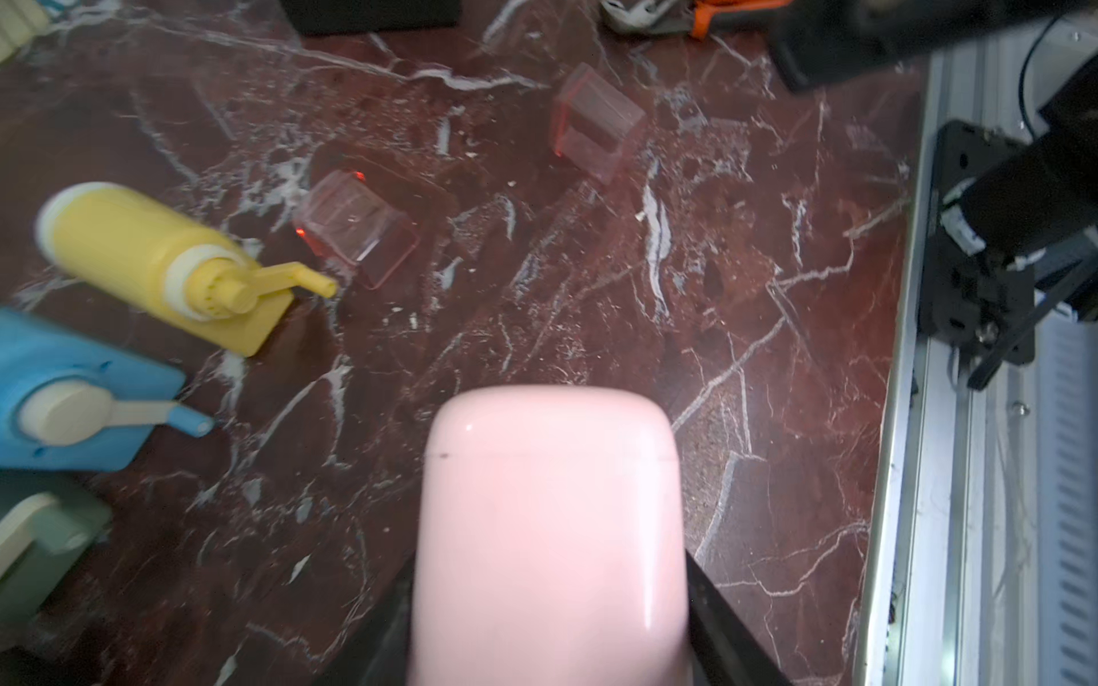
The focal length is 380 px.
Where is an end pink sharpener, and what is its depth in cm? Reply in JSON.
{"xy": [551, 587], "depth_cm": 6.8}
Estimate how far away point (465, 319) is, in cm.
25.8
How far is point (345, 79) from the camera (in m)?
0.316
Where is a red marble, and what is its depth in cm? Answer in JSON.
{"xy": [699, 284], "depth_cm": 27.8}
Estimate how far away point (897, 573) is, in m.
0.225
